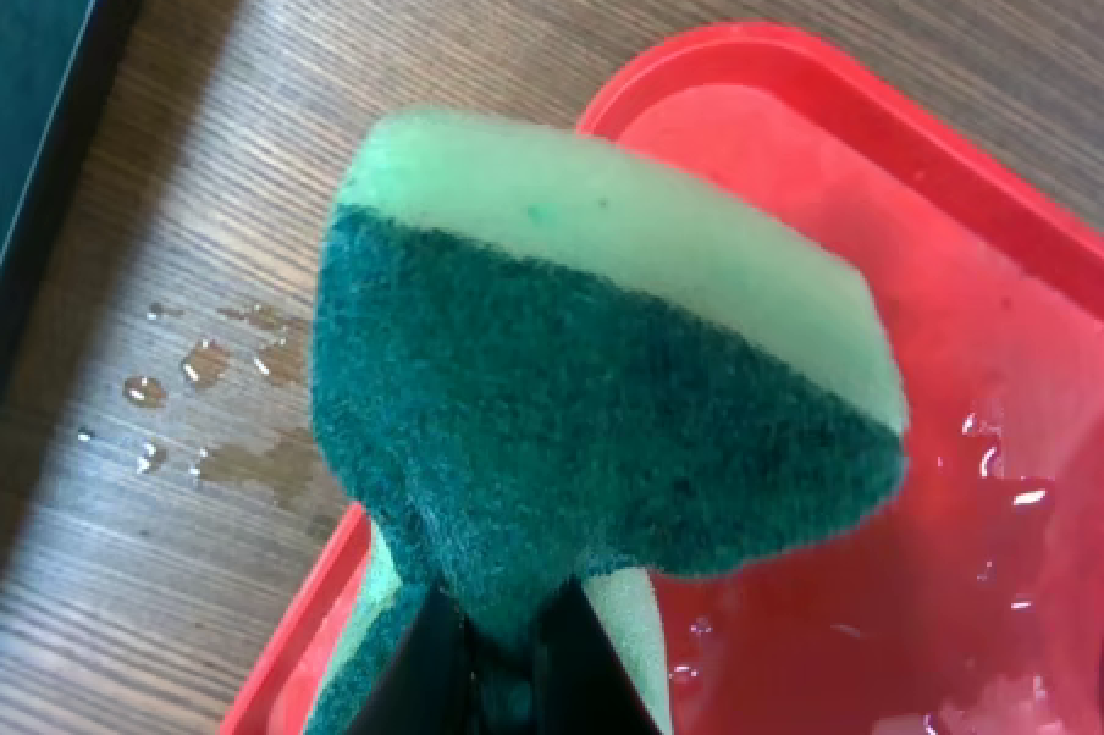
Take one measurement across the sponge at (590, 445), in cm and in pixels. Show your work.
Actual size: about 6.3 cm
Edge pixels: (317, 436), (903, 457)
Size in pixels = sqrt((903 - 317)^2 + (457 - 436)^2) = 586 px
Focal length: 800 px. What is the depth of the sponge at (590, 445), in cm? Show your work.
Distance from the camera = focal length * actual size / size in pixels = 800 * 6.3 / 586 = 8.6 cm
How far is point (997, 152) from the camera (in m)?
0.229
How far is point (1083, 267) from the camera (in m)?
0.226
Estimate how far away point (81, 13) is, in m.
0.199
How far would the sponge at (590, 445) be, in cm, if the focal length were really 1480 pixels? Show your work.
Distance from the camera = focal length * actual size / size in pixels = 1480 * 6.3 / 586 = 15.9 cm
